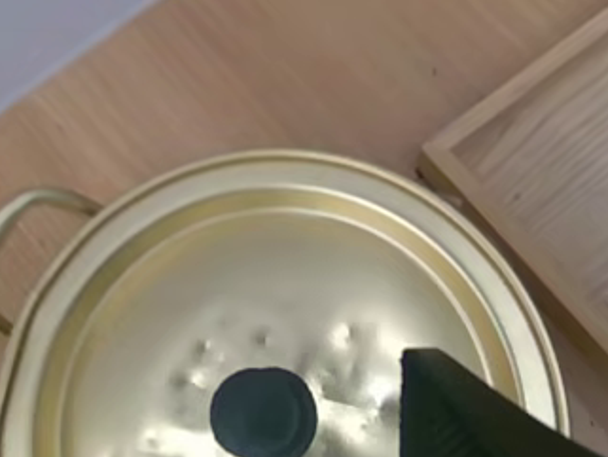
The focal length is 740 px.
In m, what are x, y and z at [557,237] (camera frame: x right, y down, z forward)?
(0.098, 0.003, 0.290)

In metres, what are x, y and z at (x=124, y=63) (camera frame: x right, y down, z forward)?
(-0.086, -0.079, 0.344)

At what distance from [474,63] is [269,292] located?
0.157 meters

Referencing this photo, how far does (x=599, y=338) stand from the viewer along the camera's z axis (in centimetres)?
26.4

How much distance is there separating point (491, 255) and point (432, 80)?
12.2 cm

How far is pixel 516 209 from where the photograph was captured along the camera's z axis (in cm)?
29.5

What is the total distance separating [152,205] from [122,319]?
0.038 metres

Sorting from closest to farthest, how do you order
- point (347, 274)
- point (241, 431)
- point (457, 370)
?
point (457, 370), point (241, 431), point (347, 274)

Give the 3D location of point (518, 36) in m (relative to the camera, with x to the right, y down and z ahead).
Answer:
(0.094, -0.085, 0.327)

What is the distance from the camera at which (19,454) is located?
0.222 m

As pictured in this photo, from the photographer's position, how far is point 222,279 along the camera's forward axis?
0.773 feet

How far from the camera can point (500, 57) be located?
32.5 centimetres

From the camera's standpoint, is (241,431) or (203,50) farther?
(203,50)

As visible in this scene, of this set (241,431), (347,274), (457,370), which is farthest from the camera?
(347,274)

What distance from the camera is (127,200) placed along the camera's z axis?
0.239 metres

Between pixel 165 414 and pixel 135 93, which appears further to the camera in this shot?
pixel 135 93

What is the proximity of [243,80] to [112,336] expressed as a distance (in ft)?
0.483

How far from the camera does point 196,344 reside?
0.748ft

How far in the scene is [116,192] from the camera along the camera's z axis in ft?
1.068

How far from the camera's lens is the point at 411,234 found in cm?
23.3

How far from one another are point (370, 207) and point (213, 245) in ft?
0.172

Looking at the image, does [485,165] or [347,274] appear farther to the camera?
[485,165]

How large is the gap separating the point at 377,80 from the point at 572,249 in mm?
109
